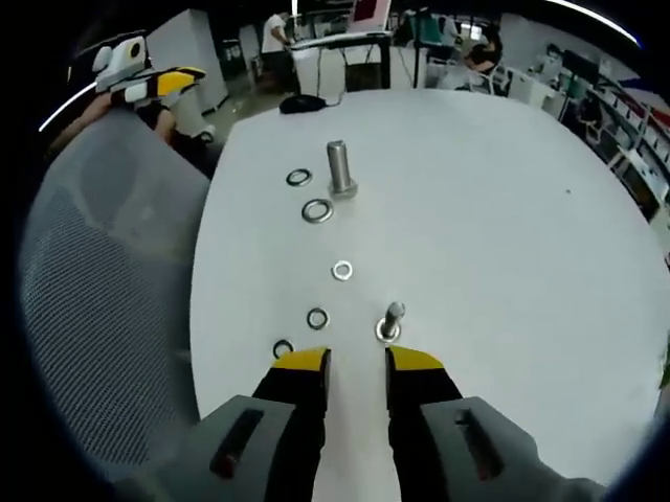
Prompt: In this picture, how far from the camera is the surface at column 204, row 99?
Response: About 100.6 in.

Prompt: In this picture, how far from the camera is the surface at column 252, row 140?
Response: About 14.7 in.

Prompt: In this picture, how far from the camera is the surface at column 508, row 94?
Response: About 75.3 in.

